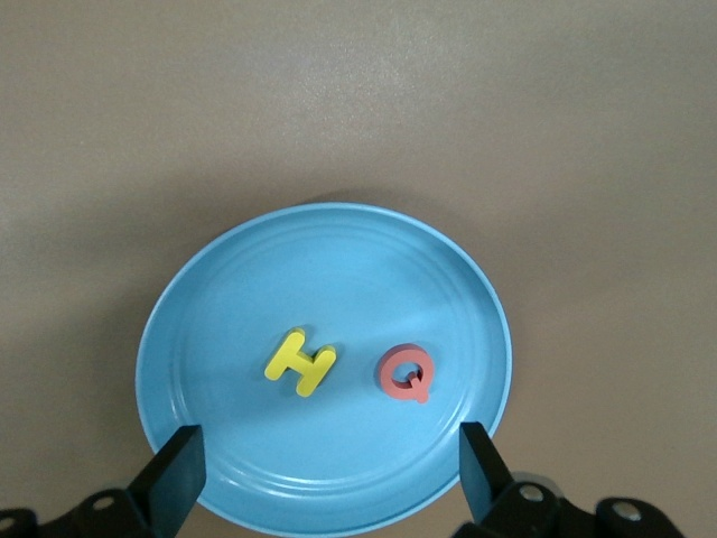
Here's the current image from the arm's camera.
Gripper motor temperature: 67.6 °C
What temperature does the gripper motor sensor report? The gripper motor sensor reports 67.6 °C.
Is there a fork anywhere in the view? No, there is no fork in the view.
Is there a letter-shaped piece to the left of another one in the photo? Yes, one letter-shaped piece is to the left of the other.
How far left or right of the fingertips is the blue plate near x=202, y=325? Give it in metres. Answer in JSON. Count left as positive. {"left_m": 0.07}
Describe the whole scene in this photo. A round blue plate sits on a plain beige-brown surface, holding a yellow letter H and a reddish-pink letter Q. Two black gripper fingers reach in from the bottom corners of the view.
